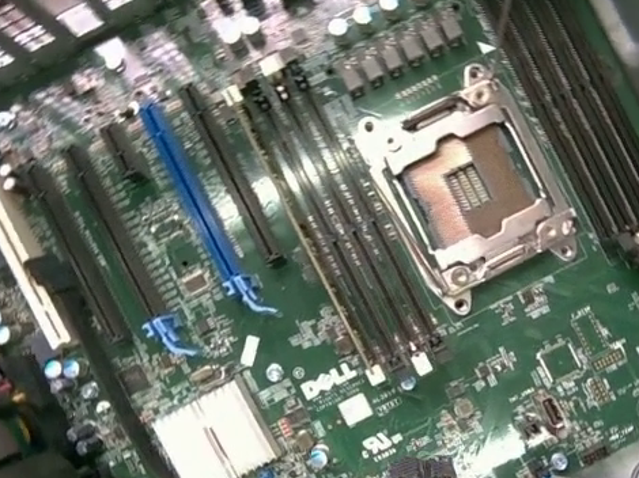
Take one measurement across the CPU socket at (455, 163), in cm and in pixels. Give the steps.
Actual size ≈ 8.4 cm
Edges: (426, 107), (510, 267)
Size in pixels = √((510 - 426)² + (267 - 107)²) = 181 px
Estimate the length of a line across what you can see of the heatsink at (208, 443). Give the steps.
Actual size ≈ 4.6 cm
Edges: (172, 463), (259, 417)
Size in pixels = √((259 - 172)² + (463 - 417)²) = 98 px
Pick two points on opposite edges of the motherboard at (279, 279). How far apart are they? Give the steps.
Actual size ≈ 30.7 cm
Edges: (58, 394), (632, 97)
Size in pixels = √((632 - 58)² + (394 - 97)²) = 646 px
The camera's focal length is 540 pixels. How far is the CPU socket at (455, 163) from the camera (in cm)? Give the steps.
Distance from the camera = focal length × actual size / size in pixels = 540 × 8.4 / 181 = 25.1 cm
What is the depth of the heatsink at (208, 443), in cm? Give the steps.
Distance from the camera = focal length × actual size / size in pixels = 540 × 4.6 / 98 = 25.3 cm
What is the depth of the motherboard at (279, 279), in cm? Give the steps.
Distance from the camera = focal length × actual size / size in pixels = 540 × 30.7 / 646 = 25.7 cm
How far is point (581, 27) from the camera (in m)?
0.251
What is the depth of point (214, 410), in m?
0.244
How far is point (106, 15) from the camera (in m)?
0.241
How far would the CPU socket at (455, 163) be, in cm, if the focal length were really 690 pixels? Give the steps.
Distance from the camera = focal length × actual size / size in pixels = 690 × 8.4 / 181 = 32.0 cm
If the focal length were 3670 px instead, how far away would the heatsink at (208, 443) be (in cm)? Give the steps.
Distance from the camera = focal length × actual size / size in pixels = 3670 × 4.6 / 98 = 172.3 cm
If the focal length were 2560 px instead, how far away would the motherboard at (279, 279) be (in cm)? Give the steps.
Distance from the camera = focal length × actual size / size in pixels = 2560 × 30.7 / 646 = 121.7 cm
